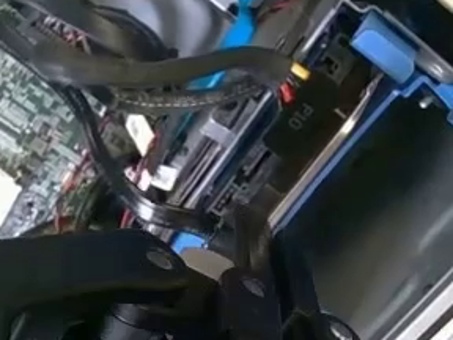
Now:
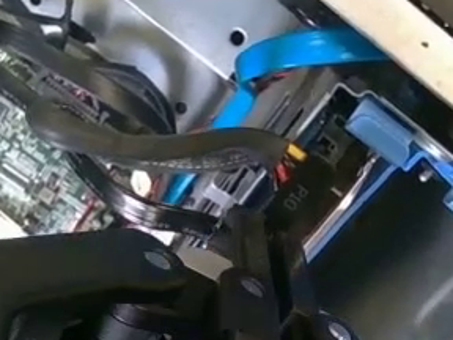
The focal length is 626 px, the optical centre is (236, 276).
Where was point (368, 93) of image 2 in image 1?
[373, 8]
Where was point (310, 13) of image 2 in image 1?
out of view
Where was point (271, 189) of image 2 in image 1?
[275, 110]
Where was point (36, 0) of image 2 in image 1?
out of view
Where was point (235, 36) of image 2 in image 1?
out of view
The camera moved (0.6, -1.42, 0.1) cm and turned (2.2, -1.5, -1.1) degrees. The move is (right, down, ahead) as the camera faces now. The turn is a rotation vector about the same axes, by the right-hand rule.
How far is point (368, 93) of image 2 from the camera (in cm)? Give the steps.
Match in image 1: (373, 8)
Lens distortion: small
With the camera's turn undone = (373, 8) rotated by (-2.2, 1.5, 1.1) degrees = (393, 37)
Disparity in y = 37 - 93 = -56 px
Pixels from centre = 37 - 276 = -239 px
Depth = (focal length · move down - pixels from centre · move ahead) / disparity = (626 · (-1.42) - (-239) · 0.1) / (-56) = (-888.92 - (-23.9)) / (-56) = -865.02 / (-56) = 15.4 cm
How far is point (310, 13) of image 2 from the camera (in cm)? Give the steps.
Match in image 1: out of view, so can't triangulate
Depth by eye ≈ 15.6 cm
